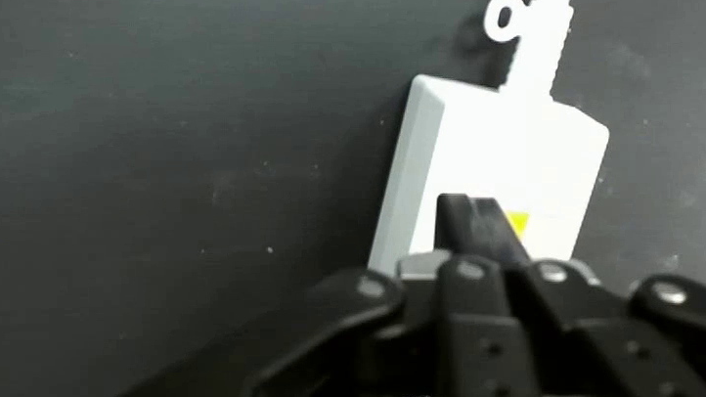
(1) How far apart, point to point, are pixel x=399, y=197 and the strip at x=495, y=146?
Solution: The distance is about 37 millimeters.
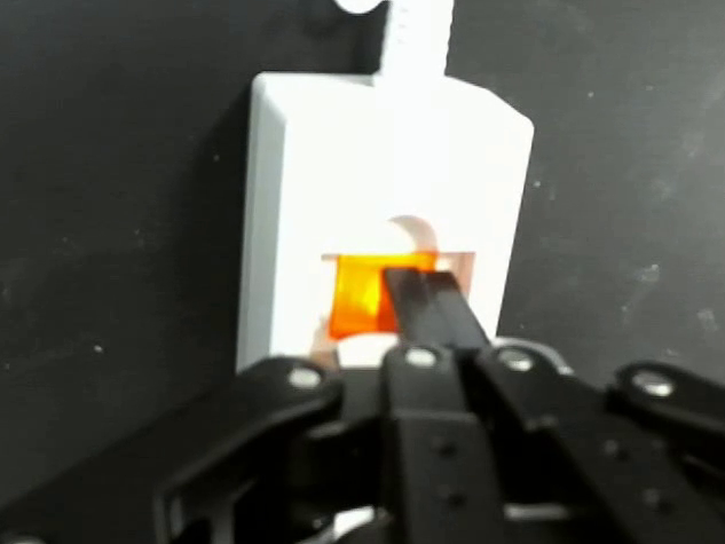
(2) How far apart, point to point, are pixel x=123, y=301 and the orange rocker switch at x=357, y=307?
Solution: The distance is about 60 millimeters.
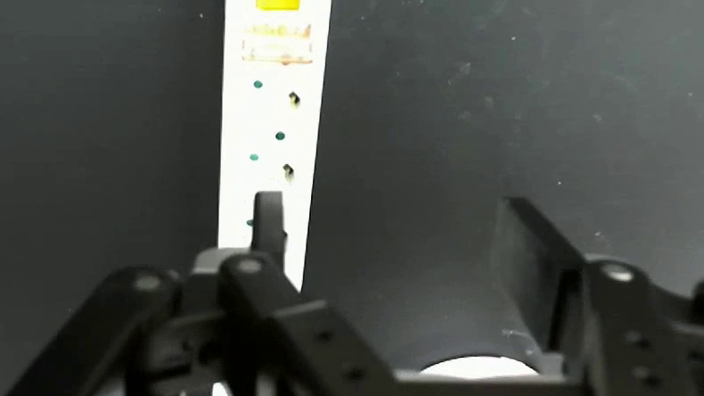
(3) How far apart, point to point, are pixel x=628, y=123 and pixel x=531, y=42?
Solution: The distance is about 83 millimeters.
